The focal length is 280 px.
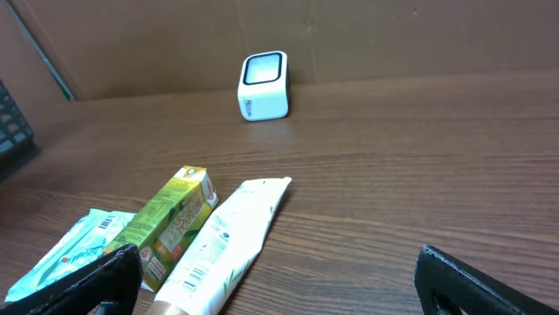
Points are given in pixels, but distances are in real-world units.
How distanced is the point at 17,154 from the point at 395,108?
75.6 centimetres

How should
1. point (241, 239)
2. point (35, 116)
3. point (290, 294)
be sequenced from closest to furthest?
point (290, 294)
point (241, 239)
point (35, 116)

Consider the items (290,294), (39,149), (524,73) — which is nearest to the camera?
(290,294)

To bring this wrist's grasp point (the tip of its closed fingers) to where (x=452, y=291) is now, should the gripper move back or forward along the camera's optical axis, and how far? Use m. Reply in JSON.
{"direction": "back", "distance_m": 0.020}

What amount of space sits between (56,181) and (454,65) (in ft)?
2.513

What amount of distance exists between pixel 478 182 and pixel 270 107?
332mm

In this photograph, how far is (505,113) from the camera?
40.6cm

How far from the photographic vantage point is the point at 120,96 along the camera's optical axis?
0.860 metres

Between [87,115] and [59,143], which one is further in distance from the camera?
[87,115]

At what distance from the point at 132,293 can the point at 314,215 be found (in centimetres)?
25.1

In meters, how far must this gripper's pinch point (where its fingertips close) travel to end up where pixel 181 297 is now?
0.164

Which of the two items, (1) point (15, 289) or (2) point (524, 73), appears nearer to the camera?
(1) point (15, 289)

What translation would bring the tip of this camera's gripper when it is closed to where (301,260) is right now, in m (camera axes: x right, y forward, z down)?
(0.025, 0.186, 0.068)

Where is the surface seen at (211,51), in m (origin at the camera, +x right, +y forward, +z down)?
(-0.155, 0.672, -0.249)

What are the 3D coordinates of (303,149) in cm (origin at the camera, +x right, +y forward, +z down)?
(4.0, 43.3, -1.1)

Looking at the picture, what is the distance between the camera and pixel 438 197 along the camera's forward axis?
0.309m

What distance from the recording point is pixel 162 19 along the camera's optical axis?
66.3 centimetres

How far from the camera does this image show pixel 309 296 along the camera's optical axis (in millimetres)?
250

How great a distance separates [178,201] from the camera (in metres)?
0.304

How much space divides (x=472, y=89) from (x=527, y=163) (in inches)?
7.94

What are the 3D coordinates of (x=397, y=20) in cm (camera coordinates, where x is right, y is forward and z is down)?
(22.2, 51.6, -24.9)

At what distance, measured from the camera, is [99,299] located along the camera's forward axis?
0.243 feet

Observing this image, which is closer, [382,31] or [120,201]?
[120,201]

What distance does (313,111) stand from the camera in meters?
0.526

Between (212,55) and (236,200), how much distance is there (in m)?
0.467

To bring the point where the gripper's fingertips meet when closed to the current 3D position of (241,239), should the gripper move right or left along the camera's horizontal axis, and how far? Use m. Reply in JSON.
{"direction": "left", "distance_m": 0.036}

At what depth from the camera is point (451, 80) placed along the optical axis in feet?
1.703
